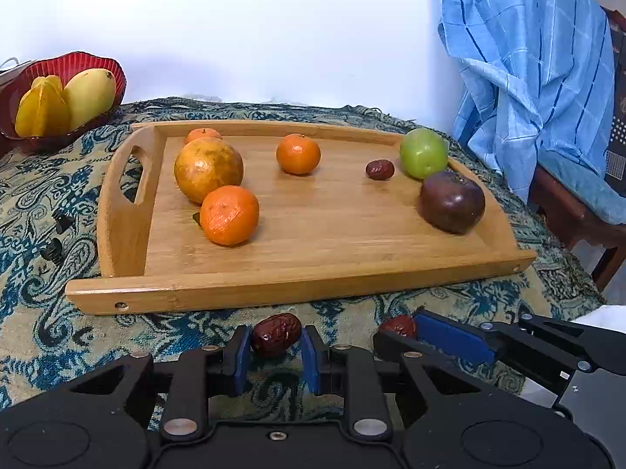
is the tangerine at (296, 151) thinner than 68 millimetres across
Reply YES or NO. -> YES
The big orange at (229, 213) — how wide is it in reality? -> around 38 millimetres
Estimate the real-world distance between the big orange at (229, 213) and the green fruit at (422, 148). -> around 232 millimetres
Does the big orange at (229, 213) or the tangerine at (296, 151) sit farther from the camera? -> the tangerine
